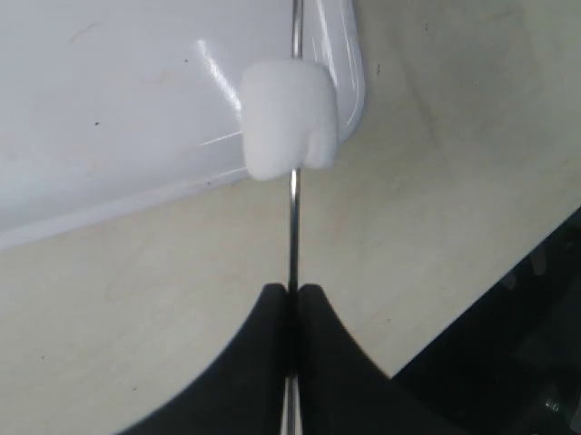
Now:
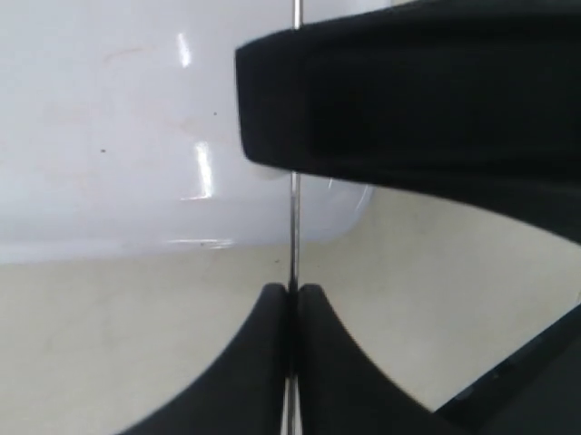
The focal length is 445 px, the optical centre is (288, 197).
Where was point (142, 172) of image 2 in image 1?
[138, 134]
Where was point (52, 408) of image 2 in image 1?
[128, 345]
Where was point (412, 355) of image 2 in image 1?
[457, 242]
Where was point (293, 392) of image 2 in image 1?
on the gripper
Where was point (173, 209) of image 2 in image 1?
[177, 160]
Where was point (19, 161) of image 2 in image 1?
[32, 151]
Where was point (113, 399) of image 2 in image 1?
[178, 329]
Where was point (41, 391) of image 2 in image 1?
[115, 334]
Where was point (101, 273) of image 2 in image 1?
[133, 229]
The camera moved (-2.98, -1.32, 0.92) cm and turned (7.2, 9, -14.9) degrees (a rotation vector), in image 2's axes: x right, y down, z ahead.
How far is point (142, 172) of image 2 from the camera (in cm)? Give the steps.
Same point in image 1: (138, 134)
Lens distortion: small
With the camera's turn undone = (138, 134) rotated by (-7.2, -9, 14.9) degrees = (75, 140)
Parallax in x = 75 − 142 = -67 px
Pixels from centre = 75 − 288 = -213 px
Depth = (focal length × move right − pixels from centre × move ahead) ÷ parallax = (445 × (-2.98) − (-213) × 0.92) ÷ (-67) = (-1326.1 − (-195.96)) ÷ (-67) = -1130.14 ÷ (-67) = 16.9 cm
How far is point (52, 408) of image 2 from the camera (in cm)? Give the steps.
Same point in image 1: (128, 345)
Lens distortion: small
With the camera's turn undone = (128, 345) rotated by (-7.2, -9, 14.9) degrees = (-12, 362)
Parallax in x = -12 − 52 = -64 px
Pixels from centre = -12 − 288 = -300 px
Depth = (focal length × move right − pixels from centre × move ahead) ÷ parallax = (445 × (-2.98) − (-300) × 0.92) ÷ (-64) = (-1326.1 − (-276)) ÷ (-64) = -1050.1 ÷ (-64) = 16.4 cm
